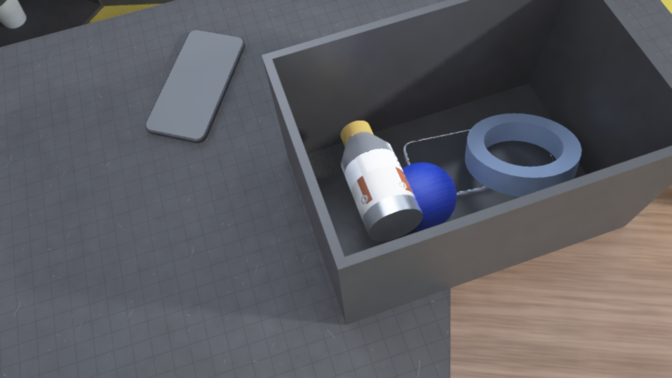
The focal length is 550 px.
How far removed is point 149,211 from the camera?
0.593 metres

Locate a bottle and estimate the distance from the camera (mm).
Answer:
[378, 184], 474 mm

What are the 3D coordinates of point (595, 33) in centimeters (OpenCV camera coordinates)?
(23.4, -14.0, 49.5)

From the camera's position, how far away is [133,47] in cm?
69.7

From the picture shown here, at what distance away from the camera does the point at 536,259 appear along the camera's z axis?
0.548 metres

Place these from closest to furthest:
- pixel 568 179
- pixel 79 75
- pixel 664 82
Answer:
pixel 664 82, pixel 568 179, pixel 79 75

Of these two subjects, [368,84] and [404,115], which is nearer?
[368,84]

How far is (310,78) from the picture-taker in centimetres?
49.9

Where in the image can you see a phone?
[196, 86]

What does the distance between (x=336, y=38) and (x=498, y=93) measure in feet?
0.827

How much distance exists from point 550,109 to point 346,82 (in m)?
0.246

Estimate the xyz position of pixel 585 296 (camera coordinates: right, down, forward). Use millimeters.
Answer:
(240, 104, 529)

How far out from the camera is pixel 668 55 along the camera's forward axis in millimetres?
651

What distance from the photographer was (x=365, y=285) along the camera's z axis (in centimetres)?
43.1

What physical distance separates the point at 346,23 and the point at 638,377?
50.3cm

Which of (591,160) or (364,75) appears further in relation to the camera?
(591,160)

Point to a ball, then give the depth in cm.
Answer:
(431,193), 50.6 cm

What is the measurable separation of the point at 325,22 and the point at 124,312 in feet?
1.370

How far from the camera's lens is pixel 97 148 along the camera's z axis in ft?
2.074

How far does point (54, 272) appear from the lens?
567 mm
